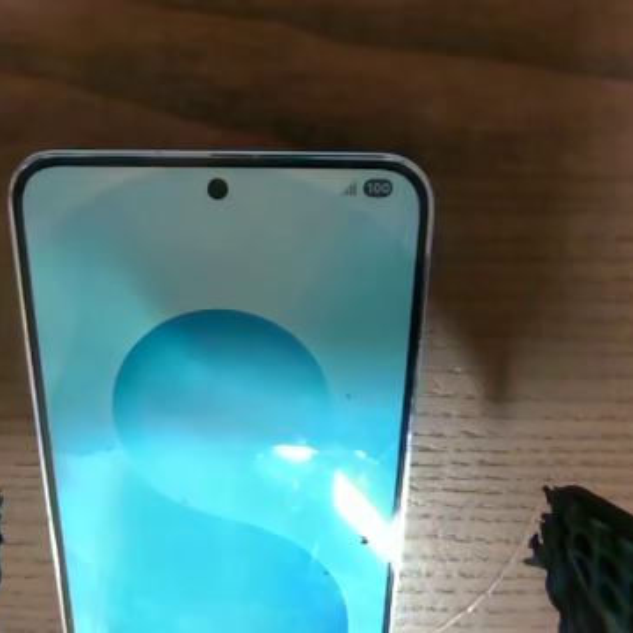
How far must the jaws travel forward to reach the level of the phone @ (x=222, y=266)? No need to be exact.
20 mm

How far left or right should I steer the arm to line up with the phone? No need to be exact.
left 7 mm

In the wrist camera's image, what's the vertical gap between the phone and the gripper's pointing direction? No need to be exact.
up 37 mm

